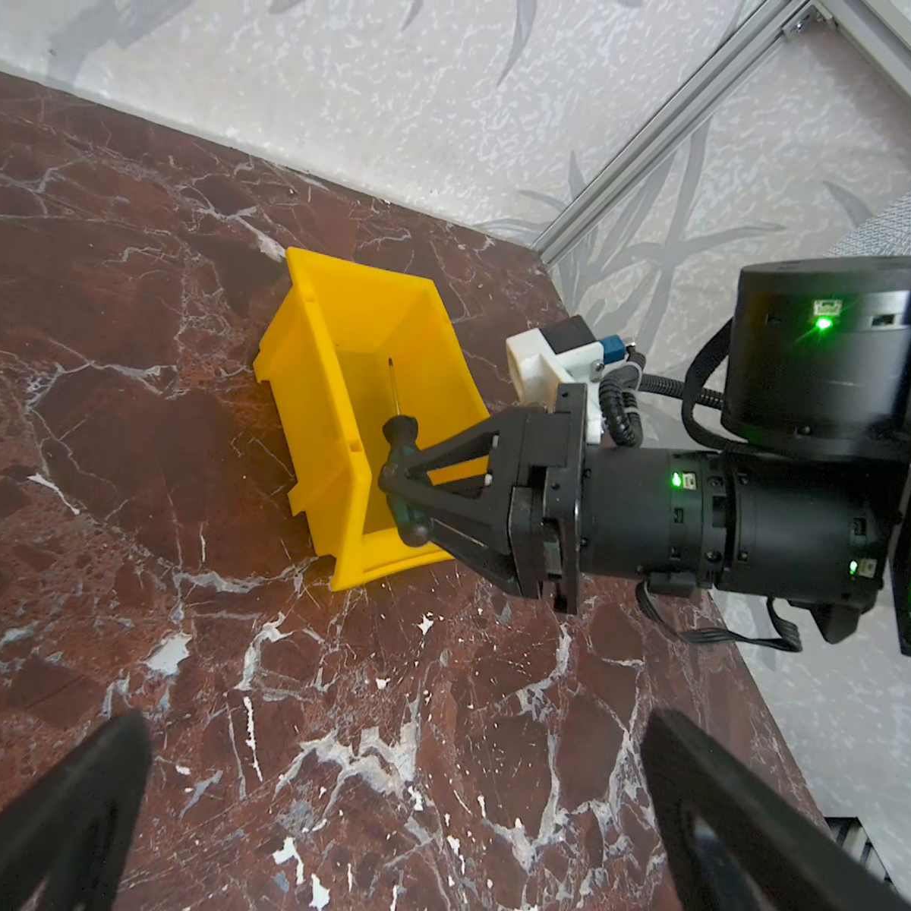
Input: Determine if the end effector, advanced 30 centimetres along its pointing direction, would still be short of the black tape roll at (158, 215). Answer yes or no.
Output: I don't see any black tape roll in this image.
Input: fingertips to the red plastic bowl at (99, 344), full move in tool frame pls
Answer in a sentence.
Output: I can't answer that: there isn't a red plastic bowl in the photo.
